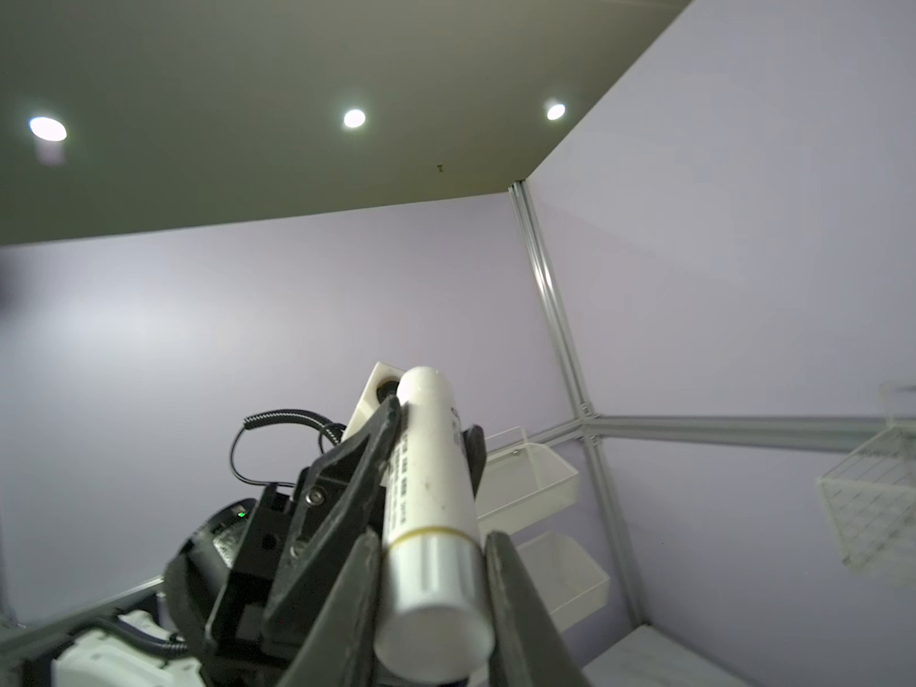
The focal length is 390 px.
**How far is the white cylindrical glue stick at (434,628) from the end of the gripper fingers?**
25 mm

